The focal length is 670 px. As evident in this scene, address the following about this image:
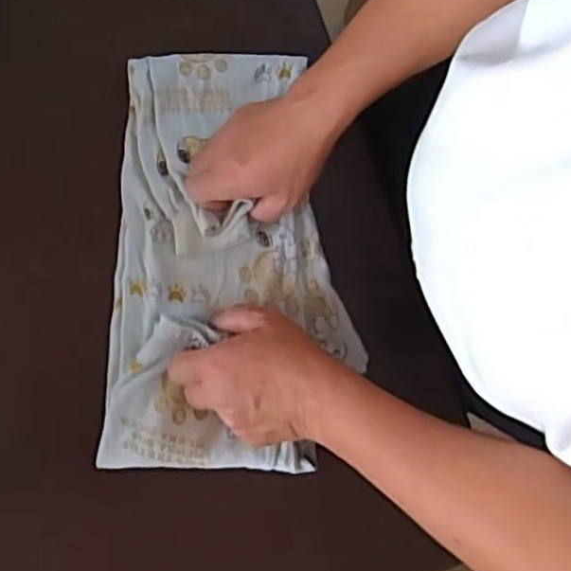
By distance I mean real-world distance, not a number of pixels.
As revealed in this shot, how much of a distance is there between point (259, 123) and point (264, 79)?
0.341ft

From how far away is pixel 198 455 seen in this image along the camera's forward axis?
2.046 feet

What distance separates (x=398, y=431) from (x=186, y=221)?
0.852 feet

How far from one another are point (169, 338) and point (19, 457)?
338 millimetres

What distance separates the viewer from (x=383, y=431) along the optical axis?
0.520 metres

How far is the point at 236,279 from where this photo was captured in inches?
25.42

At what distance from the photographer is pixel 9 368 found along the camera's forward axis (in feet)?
2.871

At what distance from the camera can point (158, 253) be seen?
2.083ft

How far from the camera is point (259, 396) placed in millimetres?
567

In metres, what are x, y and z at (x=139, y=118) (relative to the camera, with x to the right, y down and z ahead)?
(-0.142, -0.163, 0.626)

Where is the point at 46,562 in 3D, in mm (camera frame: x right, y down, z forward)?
(-255, 279, 770)

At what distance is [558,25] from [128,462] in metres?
0.485

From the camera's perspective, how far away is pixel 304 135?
0.537m

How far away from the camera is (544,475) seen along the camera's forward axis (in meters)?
0.471

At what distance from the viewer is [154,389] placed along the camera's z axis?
2.036 feet

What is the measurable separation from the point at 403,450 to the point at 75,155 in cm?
63.3

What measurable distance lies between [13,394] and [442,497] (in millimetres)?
577

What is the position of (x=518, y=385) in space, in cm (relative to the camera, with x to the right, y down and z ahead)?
(13.3, 5.2, 42.9)
